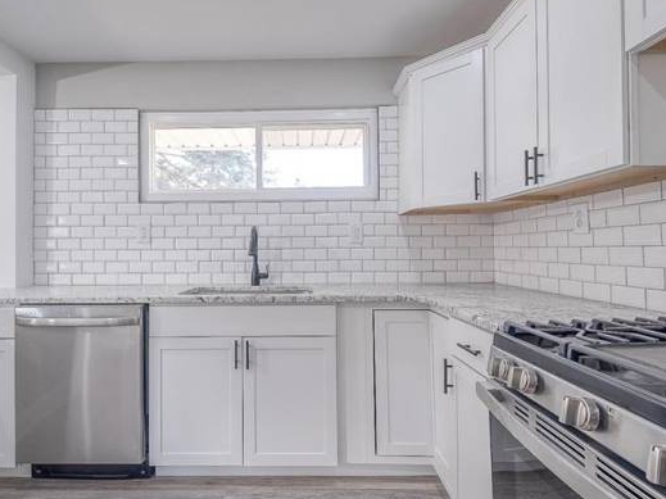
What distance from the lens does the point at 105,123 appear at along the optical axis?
9.68 feet

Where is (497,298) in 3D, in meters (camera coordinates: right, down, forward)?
(0.73, 0.22, 2.19)

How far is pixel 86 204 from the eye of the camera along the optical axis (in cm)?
293

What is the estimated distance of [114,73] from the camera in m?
2.96

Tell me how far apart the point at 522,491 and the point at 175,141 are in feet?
8.99

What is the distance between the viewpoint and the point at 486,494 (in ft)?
5.23

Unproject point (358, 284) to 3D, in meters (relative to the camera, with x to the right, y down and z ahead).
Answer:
(0.15, 0.22, 2.98)

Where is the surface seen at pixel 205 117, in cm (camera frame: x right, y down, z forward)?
(-85, -88, 302)

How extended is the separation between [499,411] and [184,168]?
8.12 feet

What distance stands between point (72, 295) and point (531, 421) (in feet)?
7.01

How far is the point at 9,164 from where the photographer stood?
2.73m

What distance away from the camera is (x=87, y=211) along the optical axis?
2935mm

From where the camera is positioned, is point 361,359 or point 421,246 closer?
point 361,359

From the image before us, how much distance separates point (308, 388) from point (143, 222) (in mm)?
1554

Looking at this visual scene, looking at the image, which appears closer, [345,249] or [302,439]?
[302,439]

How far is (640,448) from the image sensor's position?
2.60 feet

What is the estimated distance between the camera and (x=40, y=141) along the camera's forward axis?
2916 mm

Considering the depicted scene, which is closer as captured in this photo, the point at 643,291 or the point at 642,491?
the point at 642,491

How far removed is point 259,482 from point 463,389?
118 cm

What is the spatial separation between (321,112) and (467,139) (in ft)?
3.42

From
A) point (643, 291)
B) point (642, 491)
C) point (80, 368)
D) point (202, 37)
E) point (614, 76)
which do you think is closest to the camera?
point (642, 491)

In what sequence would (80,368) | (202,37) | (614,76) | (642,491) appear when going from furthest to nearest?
(202,37) > (80,368) > (614,76) > (642,491)

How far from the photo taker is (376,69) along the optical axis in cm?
307
